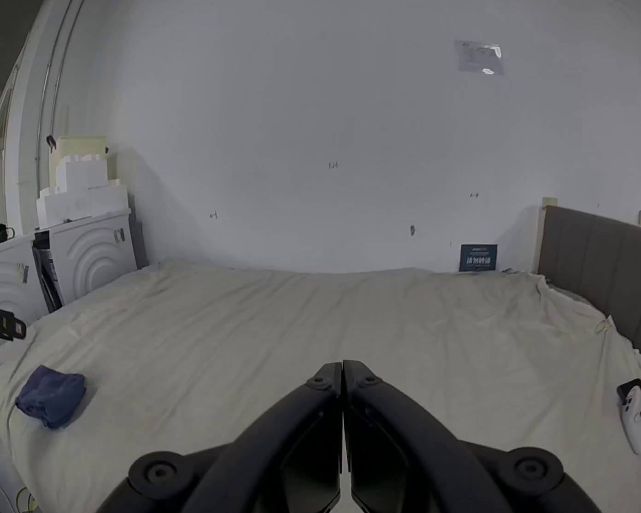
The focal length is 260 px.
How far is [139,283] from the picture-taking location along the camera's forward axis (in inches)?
41.33

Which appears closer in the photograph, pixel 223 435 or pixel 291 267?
pixel 223 435

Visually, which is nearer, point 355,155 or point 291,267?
point 355,155

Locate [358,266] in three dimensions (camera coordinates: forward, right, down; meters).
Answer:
(1.163, 0.169, 0.044)

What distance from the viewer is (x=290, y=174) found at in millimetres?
1135

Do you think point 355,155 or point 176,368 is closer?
point 176,368

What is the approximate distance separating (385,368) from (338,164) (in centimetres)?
84.9

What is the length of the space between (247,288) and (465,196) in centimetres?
96.2

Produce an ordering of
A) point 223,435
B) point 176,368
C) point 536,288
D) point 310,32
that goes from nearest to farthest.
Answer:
1. point 223,435
2. point 176,368
3. point 536,288
4. point 310,32

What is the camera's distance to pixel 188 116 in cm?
118.4

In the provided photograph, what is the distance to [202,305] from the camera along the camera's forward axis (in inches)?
32.86

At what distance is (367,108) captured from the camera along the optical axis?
3.203ft

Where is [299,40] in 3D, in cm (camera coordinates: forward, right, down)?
(94.7, -12.4, -100.0)

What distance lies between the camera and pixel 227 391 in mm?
458

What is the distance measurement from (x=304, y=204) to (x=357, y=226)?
0.838 feet

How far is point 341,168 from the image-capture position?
1.07 metres

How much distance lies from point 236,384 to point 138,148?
1.61 metres

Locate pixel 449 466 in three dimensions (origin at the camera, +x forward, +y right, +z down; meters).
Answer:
(0.042, 0.028, 0.048)

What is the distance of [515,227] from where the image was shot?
3.076 feet

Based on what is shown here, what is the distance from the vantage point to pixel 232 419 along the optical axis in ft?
1.29

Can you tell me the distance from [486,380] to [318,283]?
0.70 metres

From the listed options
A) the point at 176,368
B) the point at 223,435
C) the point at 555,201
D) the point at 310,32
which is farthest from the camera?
the point at 310,32

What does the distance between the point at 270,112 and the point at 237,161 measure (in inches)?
11.15
